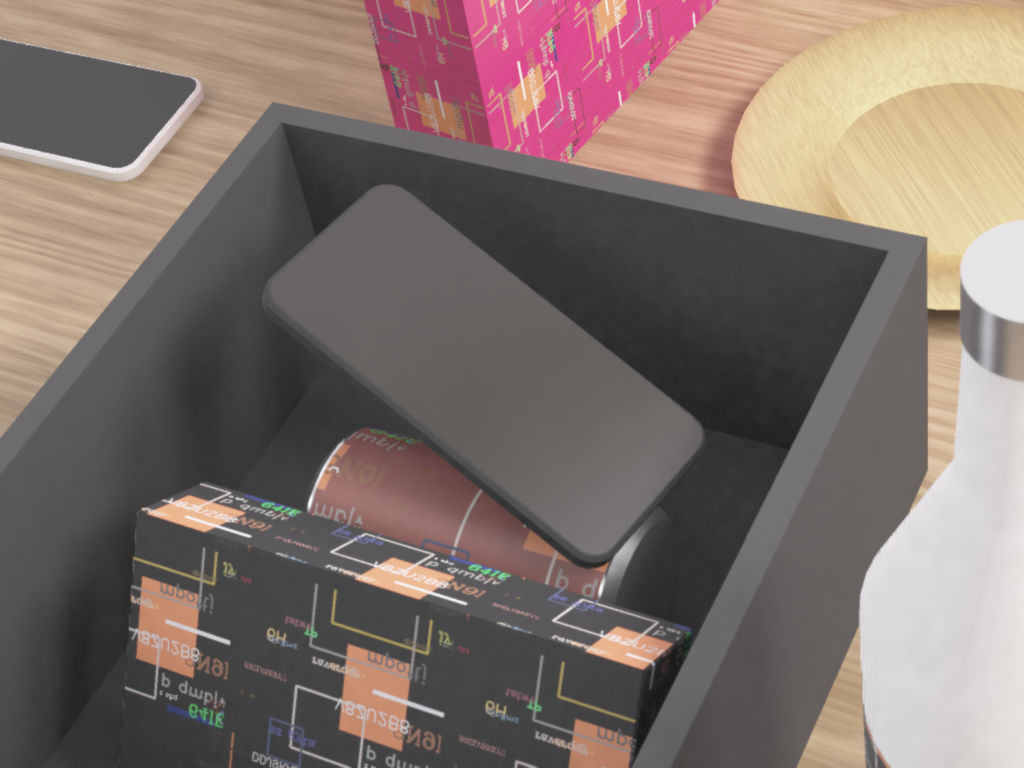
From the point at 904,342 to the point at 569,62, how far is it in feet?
0.858

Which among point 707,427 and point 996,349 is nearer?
point 996,349

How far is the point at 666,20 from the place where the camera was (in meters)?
0.935

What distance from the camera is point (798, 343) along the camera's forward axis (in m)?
0.723

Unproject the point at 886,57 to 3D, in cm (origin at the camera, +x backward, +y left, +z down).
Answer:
(-90.7, -16.9, -14.7)

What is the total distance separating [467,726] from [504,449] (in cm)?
9.6

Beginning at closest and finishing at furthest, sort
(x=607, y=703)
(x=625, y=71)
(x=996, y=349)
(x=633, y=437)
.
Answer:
(x=996, y=349) < (x=607, y=703) < (x=633, y=437) < (x=625, y=71)

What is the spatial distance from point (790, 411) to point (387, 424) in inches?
6.50

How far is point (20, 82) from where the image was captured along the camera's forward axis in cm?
100.0

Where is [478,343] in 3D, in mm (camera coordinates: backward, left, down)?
(-684, 11, -14)

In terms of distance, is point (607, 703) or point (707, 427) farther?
point (707, 427)

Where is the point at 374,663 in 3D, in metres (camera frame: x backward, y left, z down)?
(-0.632, 0.043, 0.088)

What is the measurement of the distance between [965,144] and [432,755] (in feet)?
1.293

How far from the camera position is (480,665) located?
0.614 metres

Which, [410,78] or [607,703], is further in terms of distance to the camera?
[410,78]

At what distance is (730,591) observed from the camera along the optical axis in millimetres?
584

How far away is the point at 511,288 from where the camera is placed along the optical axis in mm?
698

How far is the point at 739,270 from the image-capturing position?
27.91 inches

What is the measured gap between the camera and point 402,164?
0.751 meters

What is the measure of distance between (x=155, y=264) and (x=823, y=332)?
23.9cm

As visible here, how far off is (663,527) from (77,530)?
0.205 m

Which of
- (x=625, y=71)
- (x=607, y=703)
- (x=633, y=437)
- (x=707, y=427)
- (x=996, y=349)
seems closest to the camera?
(x=996, y=349)

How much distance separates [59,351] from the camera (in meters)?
0.874
